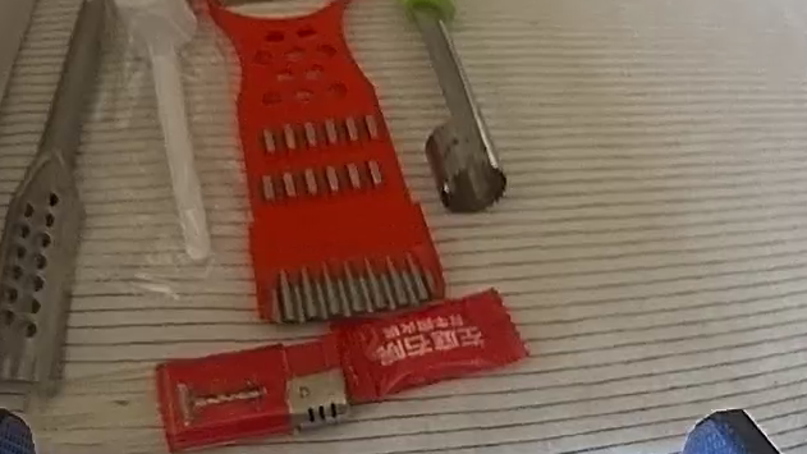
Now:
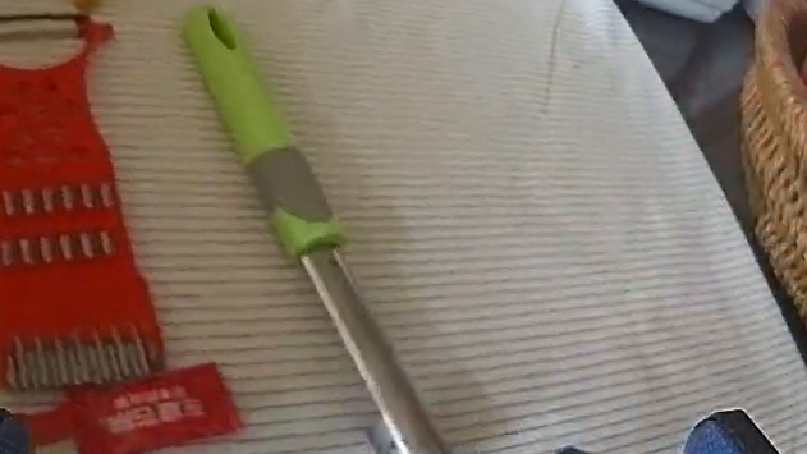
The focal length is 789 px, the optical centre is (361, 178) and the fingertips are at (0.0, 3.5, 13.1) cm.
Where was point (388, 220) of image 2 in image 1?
[669, 146]
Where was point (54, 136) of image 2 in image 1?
[313, 78]
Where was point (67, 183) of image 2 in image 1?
[330, 118]
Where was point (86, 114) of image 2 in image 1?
[346, 57]
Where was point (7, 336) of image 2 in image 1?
[270, 271]
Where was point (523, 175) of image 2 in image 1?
[804, 100]
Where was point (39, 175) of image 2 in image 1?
[299, 113]
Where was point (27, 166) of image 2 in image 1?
[286, 107]
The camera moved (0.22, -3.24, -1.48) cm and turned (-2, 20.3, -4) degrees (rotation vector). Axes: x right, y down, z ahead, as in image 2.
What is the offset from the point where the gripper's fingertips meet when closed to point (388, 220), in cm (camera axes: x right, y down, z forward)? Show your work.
In image 1: (669, 146)
Lens distortion: large, but it has little effect on this depth
With the camera's turn undone = (669, 146) rotated by (2, -20.3, 4) degrees = (378, 132)
Parallax in y = 132 − 220 = -88 px
Pixels from centre = 132 − 178 = -46 px
Depth = (focal length × move down − pixels from centre × move ahead) ÷ parallax = (789 × (-3.24) − (-46) × (-1.48)) ÷ (-88) = (-2556.36 − 68.08) ÷ (-88) = -2624.44 ÷ (-88) = 29.8 cm
Right of the camera = (x − centre x) × depth ÷ focal length = (388 − 361) × 29.8 ÷ 789 = 1.0 cm
Down from the camera = (y − centre y) × depth ÷ focal length = (220 − 178) × 29.8 ÷ 789 = 1.6 cm
Offset = (right, down, depth) − fingertips = (1.0, 1.6, 29.8) − (0.0, 3.5, 13.1) = (1.0, -1.9, 16.7) cm
Between the fingers? no
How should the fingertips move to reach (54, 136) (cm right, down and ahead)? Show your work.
In image 1: (313, 78)
Lens distortion: large, but it has little effect on this depth
With the camera's turn undone = (313, 78) rotated by (2, -20.3, 4) degrees = (22, 26)
Parallax in y = 26 − 136 = -110 px
Pixels from centre = 26 − 178 = -152 px
Depth = (focal length × move down − pixels from centre × move ahead) ÷ parallax = (789 × (-3.24) − (-152) × (-1.48)) ÷ (-110) = (-2556.36 − 224.96) ÷ (-110) = -2781.32 ÷ (-110) = 25.3 cm
Right of the camera ≈ -10.4 cm
Down from the camera ≈ -1.4 cm
Offset = (right, down, depth) − fingertips = (-10.4, -1.4, 25.3) − (0.0, 3.5, 13.1) = (-10.4, -4.9, 12.2) cm
Between the fingers? no
